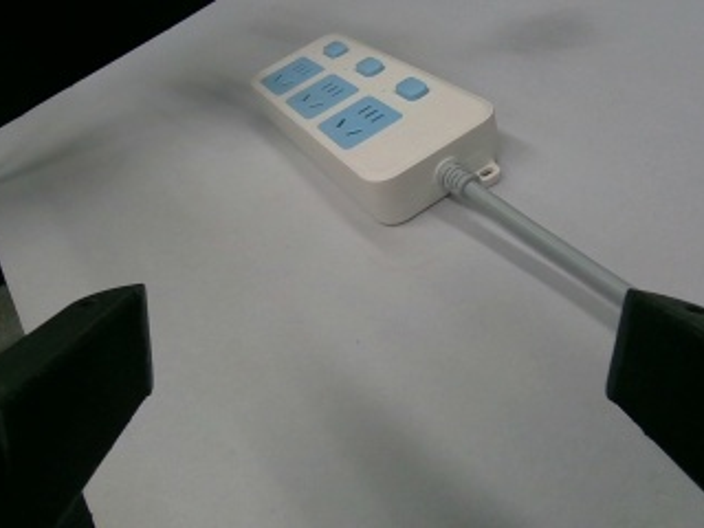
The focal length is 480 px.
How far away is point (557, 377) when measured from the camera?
0.530 feet

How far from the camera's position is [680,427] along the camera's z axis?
0.259ft

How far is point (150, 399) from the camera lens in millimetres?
203

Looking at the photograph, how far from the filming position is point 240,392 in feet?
0.63

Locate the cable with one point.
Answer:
[533, 236]

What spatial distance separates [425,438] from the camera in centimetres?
16.1

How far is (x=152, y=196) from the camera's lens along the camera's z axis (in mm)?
304

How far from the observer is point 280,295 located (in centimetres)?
21.9

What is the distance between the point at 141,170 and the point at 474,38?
0.24m

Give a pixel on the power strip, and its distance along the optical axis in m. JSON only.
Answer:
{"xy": [375, 108], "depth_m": 0.239}

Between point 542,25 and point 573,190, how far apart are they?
0.470 ft

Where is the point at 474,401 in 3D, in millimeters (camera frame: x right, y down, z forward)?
(41, 47, 165)

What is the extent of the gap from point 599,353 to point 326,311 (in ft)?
0.34

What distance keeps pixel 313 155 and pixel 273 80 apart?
0.228ft

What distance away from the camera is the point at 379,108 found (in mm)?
238

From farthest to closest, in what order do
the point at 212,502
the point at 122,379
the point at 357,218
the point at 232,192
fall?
the point at 232,192, the point at 357,218, the point at 212,502, the point at 122,379

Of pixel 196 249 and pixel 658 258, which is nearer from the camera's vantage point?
pixel 658 258

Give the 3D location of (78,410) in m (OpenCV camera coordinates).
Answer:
(-0.041, 0.022, 0.069)

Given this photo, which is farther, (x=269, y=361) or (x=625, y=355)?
(x=269, y=361)
